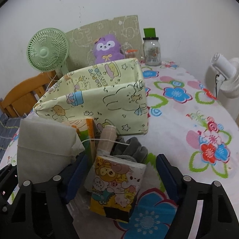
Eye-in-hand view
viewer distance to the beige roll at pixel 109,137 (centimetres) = 15.2
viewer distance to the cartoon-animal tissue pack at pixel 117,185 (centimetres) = 9.8
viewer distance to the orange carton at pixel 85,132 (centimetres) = 15.5
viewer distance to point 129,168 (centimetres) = 9.9
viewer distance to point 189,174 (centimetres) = 12.4
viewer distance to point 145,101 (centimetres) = 15.1
